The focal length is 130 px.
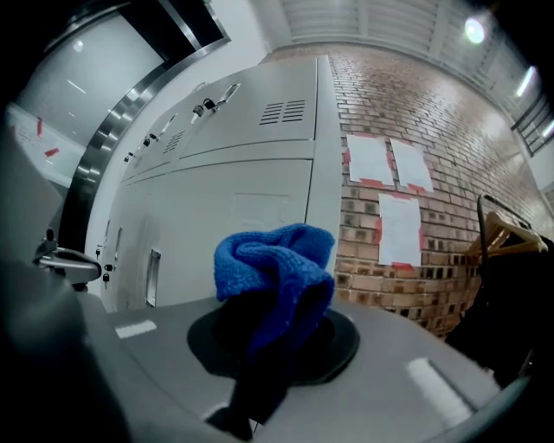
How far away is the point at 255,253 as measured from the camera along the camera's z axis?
2.84 inches

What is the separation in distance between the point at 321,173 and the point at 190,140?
28.2 cm

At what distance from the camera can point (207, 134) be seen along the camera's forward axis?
0.211 m

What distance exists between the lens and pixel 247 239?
0.089 meters

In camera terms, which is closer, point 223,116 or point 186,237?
point 186,237

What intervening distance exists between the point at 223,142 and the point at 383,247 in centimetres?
61.8

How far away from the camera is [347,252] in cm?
47.8

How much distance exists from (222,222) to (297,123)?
0.548 ft

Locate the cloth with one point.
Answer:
(273, 265)

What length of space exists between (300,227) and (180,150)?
0.313 meters

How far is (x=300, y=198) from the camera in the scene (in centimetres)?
12.7

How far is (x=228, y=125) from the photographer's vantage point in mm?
200

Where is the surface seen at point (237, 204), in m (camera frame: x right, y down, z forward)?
(-0.046, -0.019, 0.145)

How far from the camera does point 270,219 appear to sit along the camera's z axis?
13.0cm

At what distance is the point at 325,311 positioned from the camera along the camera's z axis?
61 mm

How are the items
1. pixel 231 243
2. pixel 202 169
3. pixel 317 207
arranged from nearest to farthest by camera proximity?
pixel 231 243
pixel 317 207
pixel 202 169

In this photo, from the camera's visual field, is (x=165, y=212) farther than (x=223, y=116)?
No

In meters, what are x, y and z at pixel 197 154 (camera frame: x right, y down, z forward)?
(-0.144, -0.121, 0.199)
